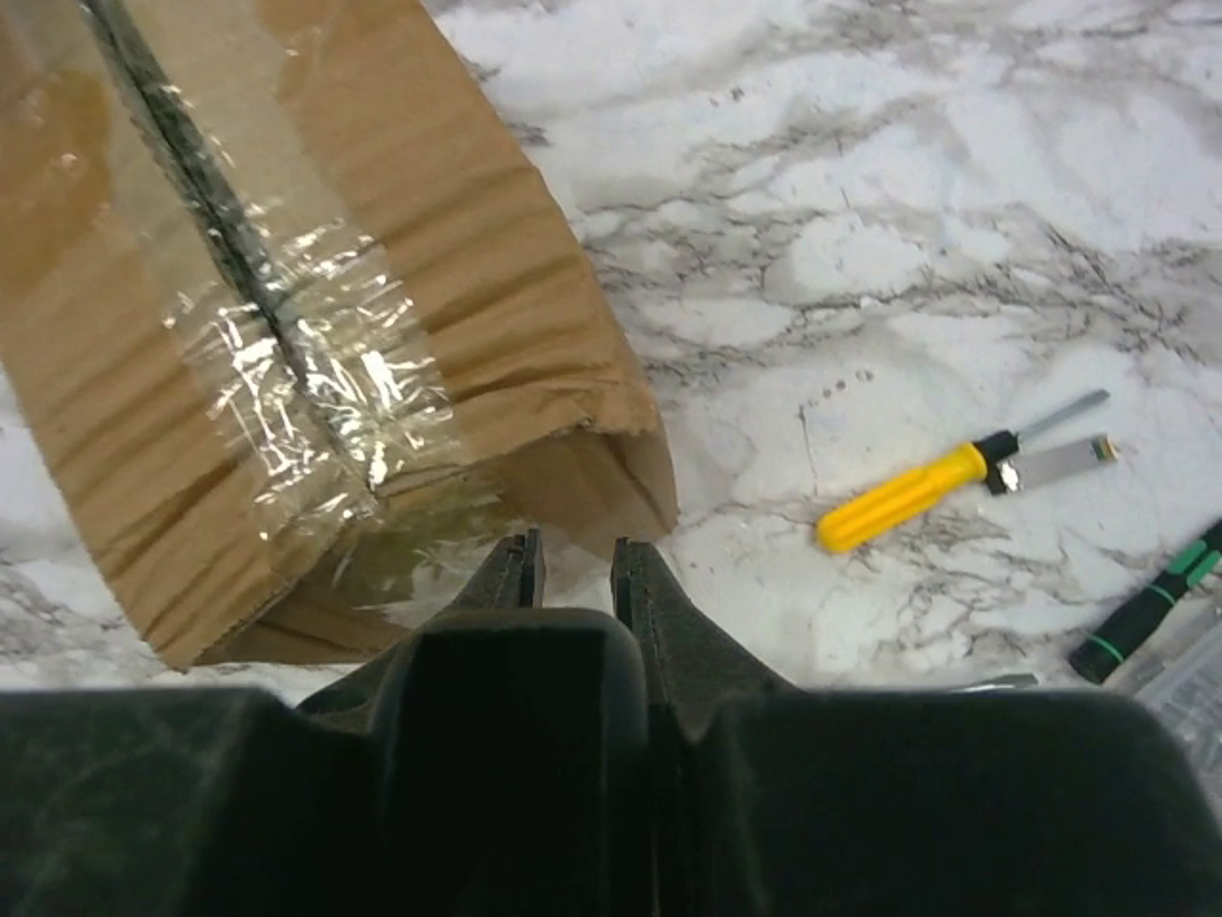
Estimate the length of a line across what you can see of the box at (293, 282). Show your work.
Actual span ≈ 14.6 cm
Endpoints: (20, 396), (541, 180)
Span in the image = √((541 − 20)² + (396 − 180)²) = 564 px
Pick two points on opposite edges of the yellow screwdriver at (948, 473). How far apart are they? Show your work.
Actual span ≈ 15.0 cm
Endpoints: (819, 540), (1106, 393)
Span in the image = √((1106 − 819)² + (540 − 393)²) = 322 px
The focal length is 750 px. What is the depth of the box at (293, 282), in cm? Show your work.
Distance from the camera = focal length × actual span ÷ span in the image = 750 × 14.6 ÷ 564 = 19.4 cm
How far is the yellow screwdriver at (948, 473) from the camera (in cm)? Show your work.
Distance from the camera = focal length × actual span ÷ span in the image = 750 × 15.0 ÷ 322 = 34.9 cm
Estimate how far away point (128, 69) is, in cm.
19.4
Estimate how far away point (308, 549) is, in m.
0.17
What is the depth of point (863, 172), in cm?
38.4
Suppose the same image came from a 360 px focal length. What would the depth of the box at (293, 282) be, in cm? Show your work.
Distance from the camera = focal length × actual span ÷ span in the image = 360 × 14.6 ÷ 564 = 9.3 cm
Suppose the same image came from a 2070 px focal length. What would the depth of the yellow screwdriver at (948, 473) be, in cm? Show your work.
Distance from the camera = focal length × actual span ÷ span in the image = 2070 × 15.0 ÷ 322 = 96.4 cm
